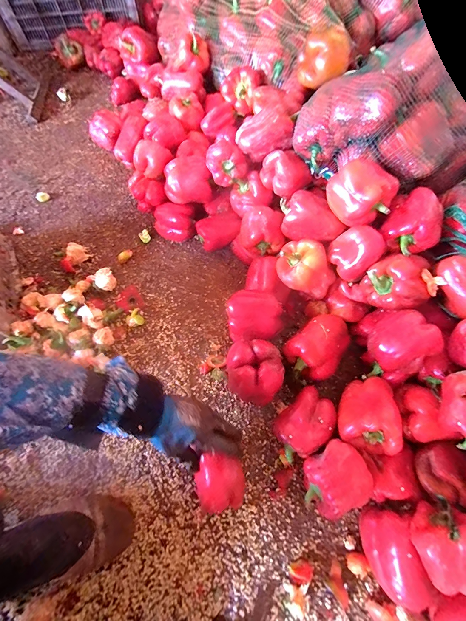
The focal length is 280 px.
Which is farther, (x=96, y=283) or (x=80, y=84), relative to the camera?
(x=80, y=84)

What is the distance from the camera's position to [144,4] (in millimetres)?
1084

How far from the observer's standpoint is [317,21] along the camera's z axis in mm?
693

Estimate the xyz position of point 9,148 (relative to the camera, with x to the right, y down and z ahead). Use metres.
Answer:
(-0.696, -0.504, 0.880)

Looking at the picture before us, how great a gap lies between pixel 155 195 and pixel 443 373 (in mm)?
690

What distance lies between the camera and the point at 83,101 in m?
1.003

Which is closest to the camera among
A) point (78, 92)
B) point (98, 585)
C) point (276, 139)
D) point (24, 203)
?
point (98, 585)

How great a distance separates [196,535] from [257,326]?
0.360 meters

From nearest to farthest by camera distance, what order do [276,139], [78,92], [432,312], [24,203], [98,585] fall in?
[98,585], [432,312], [276,139], [24,203], [78,92]

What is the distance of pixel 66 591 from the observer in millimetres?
423

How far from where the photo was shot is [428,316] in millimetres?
530

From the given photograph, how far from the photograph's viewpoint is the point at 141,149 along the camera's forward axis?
0.657m

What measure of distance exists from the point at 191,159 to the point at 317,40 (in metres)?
0.358

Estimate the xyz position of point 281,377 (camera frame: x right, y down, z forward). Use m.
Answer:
(0.083, 0.116, 0.485)

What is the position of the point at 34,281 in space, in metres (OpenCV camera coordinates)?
(-0.468, -0.068, 0.668)

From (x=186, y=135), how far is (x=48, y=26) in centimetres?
97.5

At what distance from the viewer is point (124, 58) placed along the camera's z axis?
3.075 feet

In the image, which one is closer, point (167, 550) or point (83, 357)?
point (167, 550)

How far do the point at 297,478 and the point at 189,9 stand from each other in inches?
46.84

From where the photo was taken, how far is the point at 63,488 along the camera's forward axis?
484 millimetres

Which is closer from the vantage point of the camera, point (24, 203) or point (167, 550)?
point (167, 550)

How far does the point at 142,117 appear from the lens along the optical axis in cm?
75.0

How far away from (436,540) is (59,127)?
1.359 meters
